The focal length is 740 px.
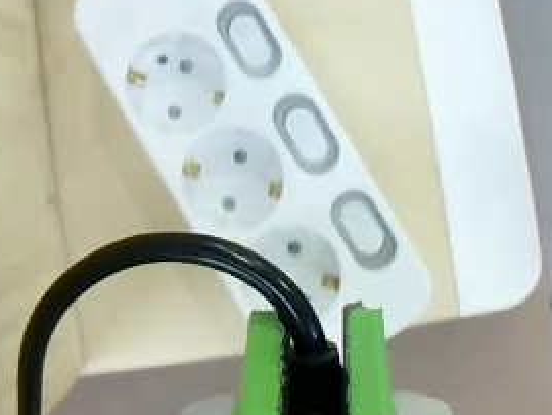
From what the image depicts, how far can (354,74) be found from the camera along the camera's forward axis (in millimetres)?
322

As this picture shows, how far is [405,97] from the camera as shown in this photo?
322 millimetres

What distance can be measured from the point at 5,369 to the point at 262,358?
0.13 metres

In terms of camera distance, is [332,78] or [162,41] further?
[332,78]

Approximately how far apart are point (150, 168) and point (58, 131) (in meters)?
0.05

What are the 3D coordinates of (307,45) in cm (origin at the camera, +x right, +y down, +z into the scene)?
(1.4, -7.1, 32.1)

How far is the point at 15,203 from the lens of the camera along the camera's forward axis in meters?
0.26

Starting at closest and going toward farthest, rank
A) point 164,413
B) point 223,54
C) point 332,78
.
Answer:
point 223,54 < point 332,78 < point 164,413

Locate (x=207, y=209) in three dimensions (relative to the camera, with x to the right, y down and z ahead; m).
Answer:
(-0.026, 0.001, 0.281)

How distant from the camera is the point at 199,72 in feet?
0.92

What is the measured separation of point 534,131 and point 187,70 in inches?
45.54

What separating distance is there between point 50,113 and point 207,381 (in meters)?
0.15

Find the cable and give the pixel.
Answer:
(68, 283)

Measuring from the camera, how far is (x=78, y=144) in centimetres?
32.1

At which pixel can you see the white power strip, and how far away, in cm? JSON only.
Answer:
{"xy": [254, 140], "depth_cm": 28.2}

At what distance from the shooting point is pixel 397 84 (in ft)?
1.05

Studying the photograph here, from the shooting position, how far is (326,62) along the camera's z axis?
12.64 inches

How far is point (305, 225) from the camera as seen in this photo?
0.28m

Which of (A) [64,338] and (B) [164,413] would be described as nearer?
(A) [64,338]
